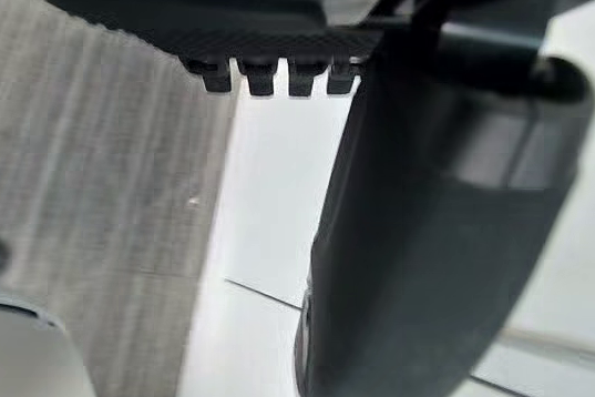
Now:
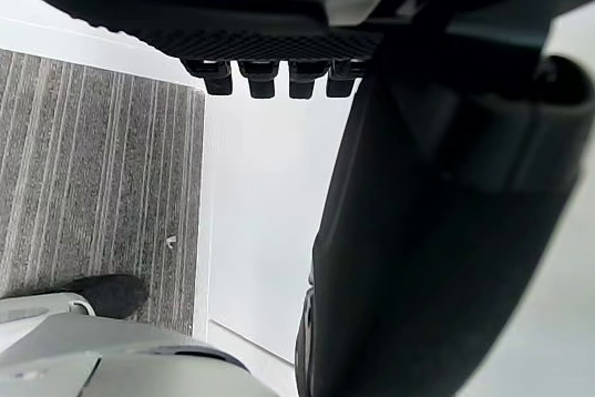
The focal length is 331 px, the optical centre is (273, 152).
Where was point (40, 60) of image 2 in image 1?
hidden
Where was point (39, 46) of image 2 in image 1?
out of view
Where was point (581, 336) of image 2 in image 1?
out of view
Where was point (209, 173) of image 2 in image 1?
[240, 142]
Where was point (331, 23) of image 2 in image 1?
on the gripper
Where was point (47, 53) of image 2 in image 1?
out of view
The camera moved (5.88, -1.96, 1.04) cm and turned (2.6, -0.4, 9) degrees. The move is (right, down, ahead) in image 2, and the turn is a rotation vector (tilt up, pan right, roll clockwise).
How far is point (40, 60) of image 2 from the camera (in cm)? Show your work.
Match in image 1: hidden, so can't triangulate
Depth ≈ 58.8 cm
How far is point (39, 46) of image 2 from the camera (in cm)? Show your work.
Match in image 1: out of view, so can't triangulate
Depth ≈ 56.5 cm
